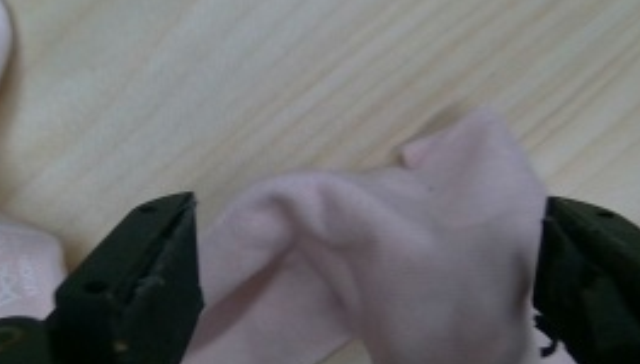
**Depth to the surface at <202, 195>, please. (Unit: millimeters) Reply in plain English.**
The surface at <202, 195> has a depth from the camera of 142 mm.

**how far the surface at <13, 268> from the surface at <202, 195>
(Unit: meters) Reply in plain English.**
The Euclidean distance from the surface at <13, 268> to the surface at <202, 195> measures 0.05 m.

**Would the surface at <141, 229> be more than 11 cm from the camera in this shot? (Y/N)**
N

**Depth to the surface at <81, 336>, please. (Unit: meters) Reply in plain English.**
The distance from the camera to the surface at <81, 336> is 0.07 m.

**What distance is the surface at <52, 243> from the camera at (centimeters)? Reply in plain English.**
The surface at <52, 243> is at a depth of 13 cm.

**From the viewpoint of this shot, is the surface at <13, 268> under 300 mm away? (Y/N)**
Y

